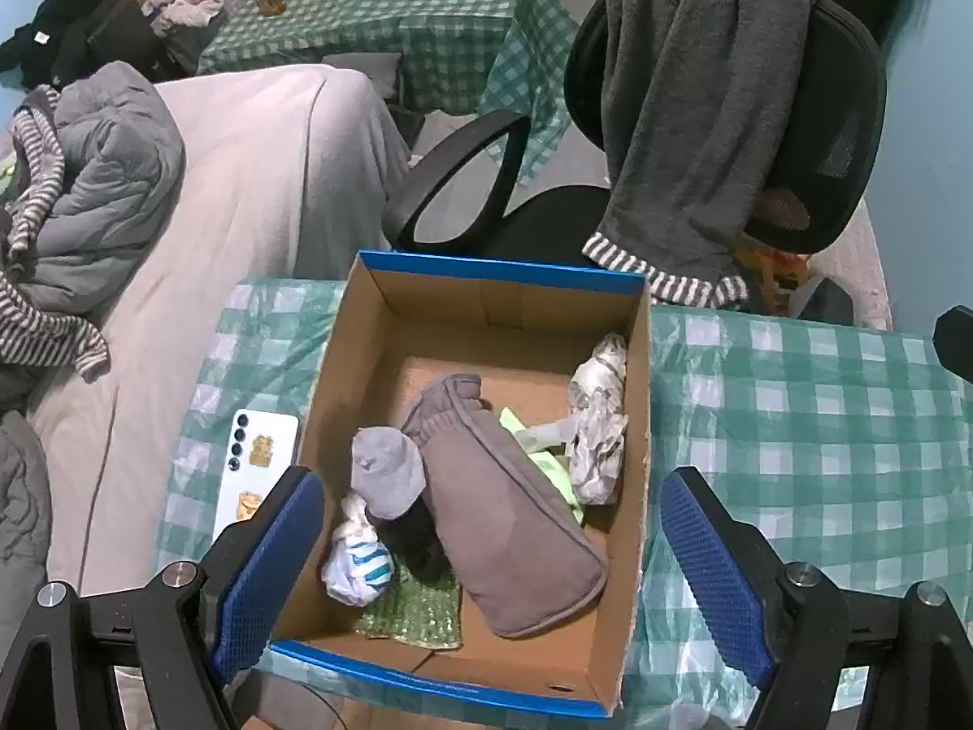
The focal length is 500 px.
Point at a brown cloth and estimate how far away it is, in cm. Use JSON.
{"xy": [517, 549], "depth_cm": 34.3}
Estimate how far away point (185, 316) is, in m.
0.809
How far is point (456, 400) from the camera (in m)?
0.381
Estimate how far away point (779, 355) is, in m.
0.429
